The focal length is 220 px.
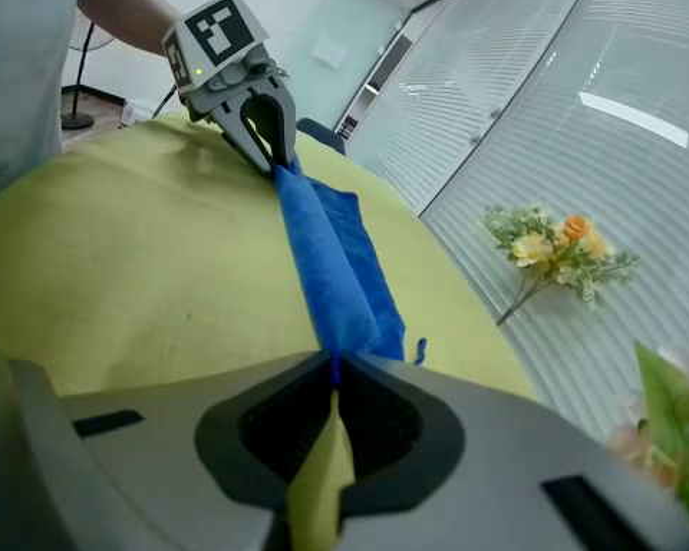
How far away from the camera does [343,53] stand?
57.70 inches

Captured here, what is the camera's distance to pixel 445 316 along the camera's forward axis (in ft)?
0.84

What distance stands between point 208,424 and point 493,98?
0.82 metres

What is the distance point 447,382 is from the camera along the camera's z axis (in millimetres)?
75

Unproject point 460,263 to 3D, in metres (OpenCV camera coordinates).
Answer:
(0.266, -0.023, 0.473)

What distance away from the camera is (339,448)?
9.7 cm

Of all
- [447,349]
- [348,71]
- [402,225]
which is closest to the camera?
[447,349]

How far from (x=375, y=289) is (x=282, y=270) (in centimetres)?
8.5

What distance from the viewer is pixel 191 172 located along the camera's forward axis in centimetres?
16.2

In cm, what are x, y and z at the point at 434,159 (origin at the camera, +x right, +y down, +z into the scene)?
(29.6, -36.5, 61.8)

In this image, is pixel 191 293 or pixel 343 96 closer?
pixel 191 293

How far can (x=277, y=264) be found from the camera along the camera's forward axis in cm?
15.5

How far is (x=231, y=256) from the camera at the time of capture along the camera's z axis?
0.13 metres

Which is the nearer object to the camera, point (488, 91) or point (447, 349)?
point (447, 349)

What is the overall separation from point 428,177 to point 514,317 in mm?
483

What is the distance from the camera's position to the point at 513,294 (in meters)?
0.35

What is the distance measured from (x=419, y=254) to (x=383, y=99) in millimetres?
1318

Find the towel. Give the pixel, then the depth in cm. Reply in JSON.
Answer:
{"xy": [335, 256], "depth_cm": 17.4}
